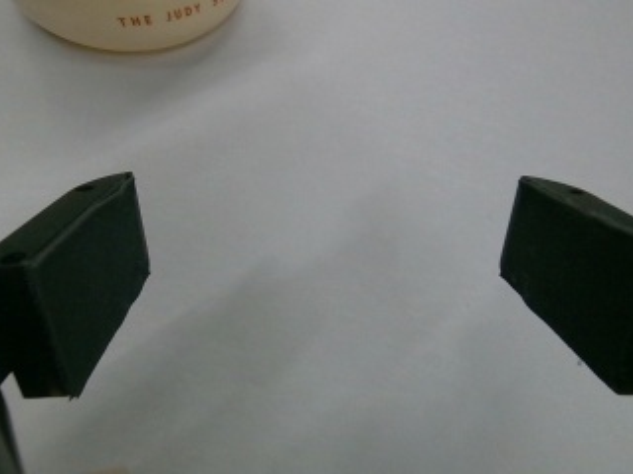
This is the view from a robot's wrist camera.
> Does the gap between the lens and pixel <398, 218> exceed 400 mm? Yes or no?
No
> Work out how far pixel <588, 62> is from pixel <6, 20>. No need to be exact.
Just about 271 mm.
> How far away does pixel <485, 81> sit from the point where this was shot? No need to be exact.
202 mm or so.
> Report the depth value at pixel <6, 20>. No need to be exact.
Roughly 175 mm.
> Say the depth of pixel <188, 315>. No need to be exact.
I'd estimate 130 mm.
> What's the straight distance from pixel <485, 81> over to pixel <398, 218>? No need to be exact.
Roughly 92 mm in a straight line.
> whats closer to the camera pixel <626, 198> or pixel <588, 62>
Pixel <626, 198> is nearer.
